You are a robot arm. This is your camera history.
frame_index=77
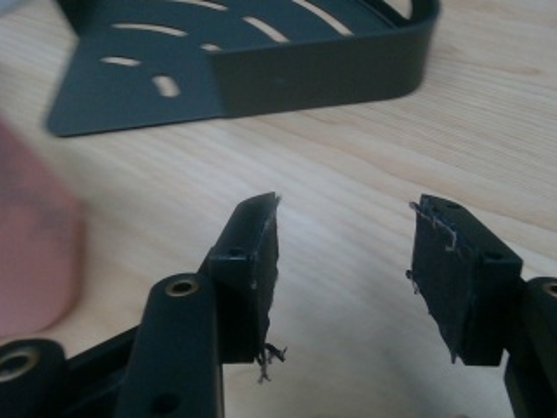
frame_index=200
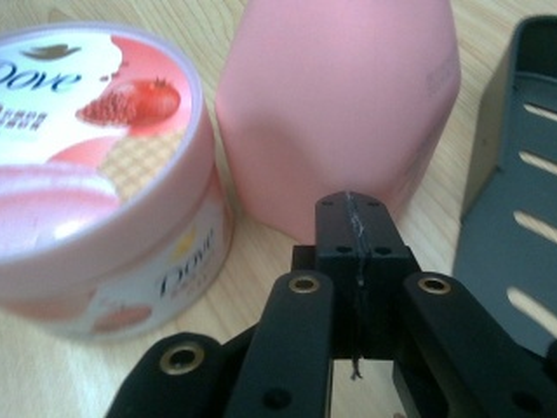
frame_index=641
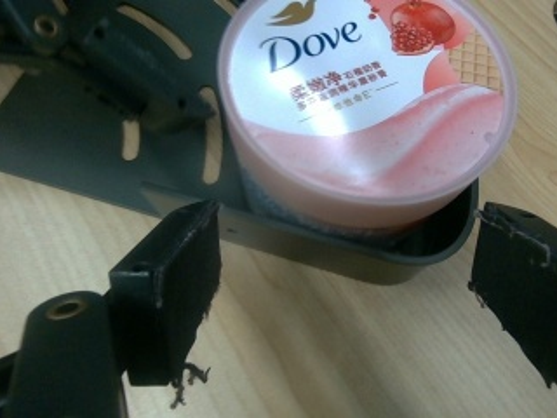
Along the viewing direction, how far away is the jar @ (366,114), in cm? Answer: about 11.3 centimetres
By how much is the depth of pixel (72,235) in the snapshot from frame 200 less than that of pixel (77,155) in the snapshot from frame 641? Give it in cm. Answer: 9.5 centimetres
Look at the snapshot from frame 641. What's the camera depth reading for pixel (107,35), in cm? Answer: about 11.2 centimetres
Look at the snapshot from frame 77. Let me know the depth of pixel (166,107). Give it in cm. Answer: about 21.7 centimetres
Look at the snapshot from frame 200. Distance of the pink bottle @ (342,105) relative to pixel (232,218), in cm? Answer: about 8.9 centimetres
